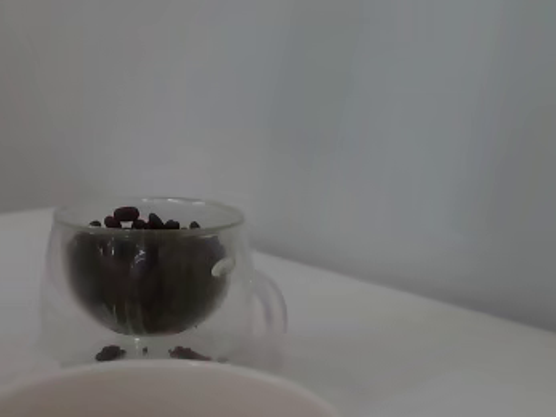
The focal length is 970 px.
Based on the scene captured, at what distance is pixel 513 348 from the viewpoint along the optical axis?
20.11 inches

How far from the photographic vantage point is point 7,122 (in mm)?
854

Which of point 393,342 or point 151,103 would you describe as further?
point 151,103

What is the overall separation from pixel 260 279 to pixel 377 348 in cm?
12.4

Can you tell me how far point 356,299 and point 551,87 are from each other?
6.57 inches

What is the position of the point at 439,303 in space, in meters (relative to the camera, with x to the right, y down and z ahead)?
(0.096, 0.056, 0.575)

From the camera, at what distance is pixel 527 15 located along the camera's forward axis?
519 mm

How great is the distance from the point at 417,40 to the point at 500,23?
0.177ft

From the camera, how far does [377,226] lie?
61.2 cm

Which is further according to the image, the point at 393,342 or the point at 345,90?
the point at 345,90

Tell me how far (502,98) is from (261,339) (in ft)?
0.62

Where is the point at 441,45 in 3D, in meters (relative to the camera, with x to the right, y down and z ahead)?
(0.094, -0.093, 0.557)

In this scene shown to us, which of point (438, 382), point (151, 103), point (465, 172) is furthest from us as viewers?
point (151, 103)

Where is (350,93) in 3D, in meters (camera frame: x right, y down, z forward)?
(0.045, -0.072, 0.607)

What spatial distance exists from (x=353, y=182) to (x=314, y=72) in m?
0.07

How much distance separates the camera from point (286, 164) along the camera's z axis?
0.65m

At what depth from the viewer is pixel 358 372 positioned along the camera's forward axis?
18.63 inches

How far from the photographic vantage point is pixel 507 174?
0.55 metres

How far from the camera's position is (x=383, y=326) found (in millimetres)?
538

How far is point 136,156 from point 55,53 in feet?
0.39

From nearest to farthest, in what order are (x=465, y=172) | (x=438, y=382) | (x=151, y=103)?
1. (x=438, y=382)
2. (x=465, y=172)
3. (x=151, y=103)

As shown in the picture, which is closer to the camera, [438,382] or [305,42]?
[438,382]

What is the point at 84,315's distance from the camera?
455 millimetres
